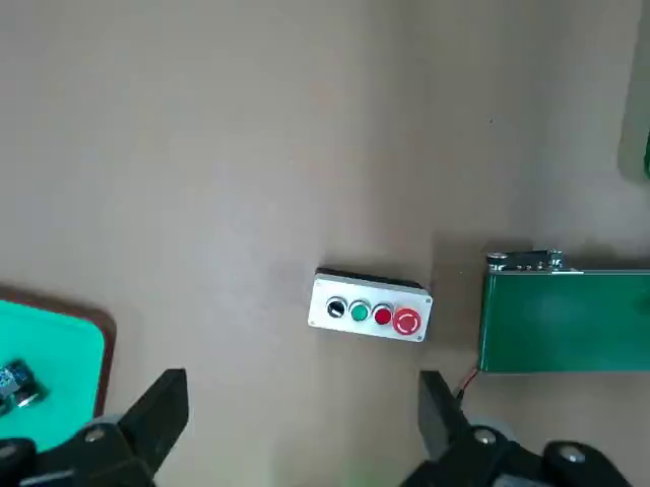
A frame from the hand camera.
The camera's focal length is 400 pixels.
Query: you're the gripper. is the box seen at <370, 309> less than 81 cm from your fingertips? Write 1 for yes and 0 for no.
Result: 1
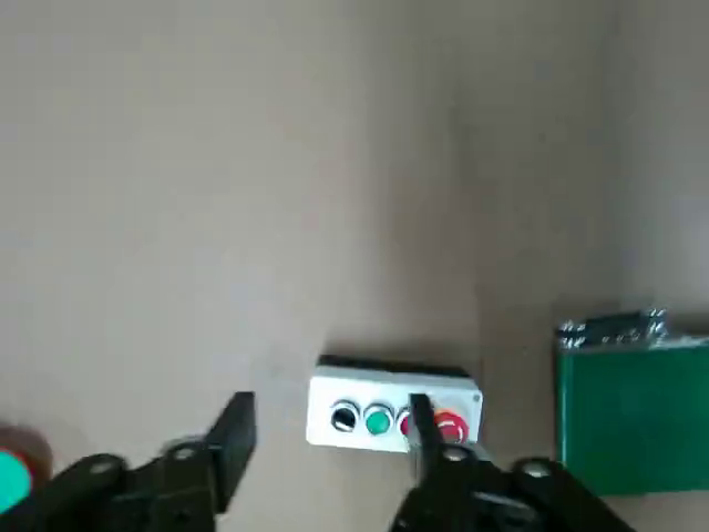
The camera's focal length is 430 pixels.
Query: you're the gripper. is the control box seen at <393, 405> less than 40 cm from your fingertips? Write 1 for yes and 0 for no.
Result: 1
